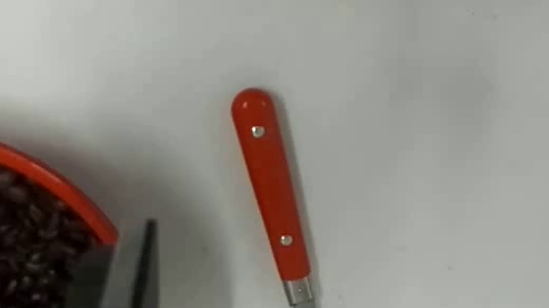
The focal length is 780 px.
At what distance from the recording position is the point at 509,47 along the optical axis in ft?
1.056

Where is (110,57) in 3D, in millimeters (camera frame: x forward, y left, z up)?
(314, 67, 39)

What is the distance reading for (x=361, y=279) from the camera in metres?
0.355

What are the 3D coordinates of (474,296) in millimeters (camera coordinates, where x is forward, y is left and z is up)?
(361, -90, -65)

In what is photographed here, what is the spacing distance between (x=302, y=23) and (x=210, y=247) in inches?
4.21

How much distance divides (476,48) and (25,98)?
7.32 inches

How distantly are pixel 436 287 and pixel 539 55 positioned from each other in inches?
4.39

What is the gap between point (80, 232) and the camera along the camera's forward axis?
0.313 meters

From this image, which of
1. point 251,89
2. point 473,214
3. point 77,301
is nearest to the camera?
point 77,301

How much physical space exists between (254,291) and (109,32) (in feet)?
0.438

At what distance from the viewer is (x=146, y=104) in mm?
321

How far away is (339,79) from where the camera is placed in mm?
322

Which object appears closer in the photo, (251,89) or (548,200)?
(251,89)

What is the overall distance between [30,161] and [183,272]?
10.4 cm

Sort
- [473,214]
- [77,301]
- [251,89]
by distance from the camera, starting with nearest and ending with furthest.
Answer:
[77,301], [251,89], [473,214]

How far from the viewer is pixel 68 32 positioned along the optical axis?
0.309 meters

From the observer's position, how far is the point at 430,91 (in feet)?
1.071

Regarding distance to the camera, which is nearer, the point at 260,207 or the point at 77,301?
the point at 77,301

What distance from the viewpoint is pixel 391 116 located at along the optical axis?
329 mm

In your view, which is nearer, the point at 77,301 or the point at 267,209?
the point at 77,301

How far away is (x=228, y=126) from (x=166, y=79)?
0.106 ft

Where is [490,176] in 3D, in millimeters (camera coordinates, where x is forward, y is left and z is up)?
(341, -92, -10)

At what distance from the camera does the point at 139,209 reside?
33.7 cm
